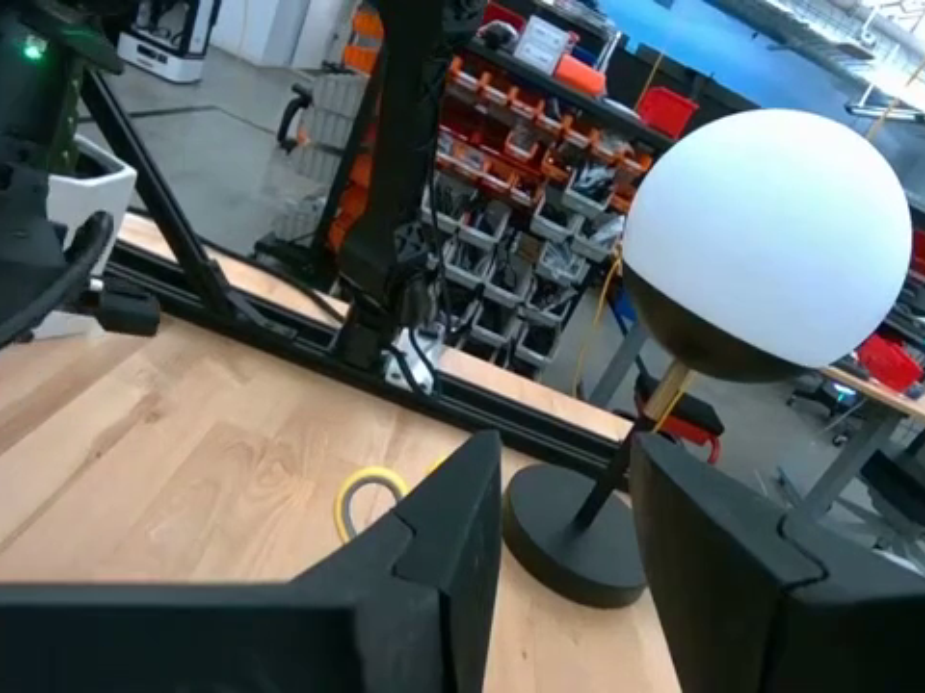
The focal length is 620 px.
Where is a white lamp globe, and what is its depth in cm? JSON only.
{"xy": [766, 237], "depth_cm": 39.8}
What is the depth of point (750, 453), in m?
3.373
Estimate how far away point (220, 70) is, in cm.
493.4
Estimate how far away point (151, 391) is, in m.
0.502
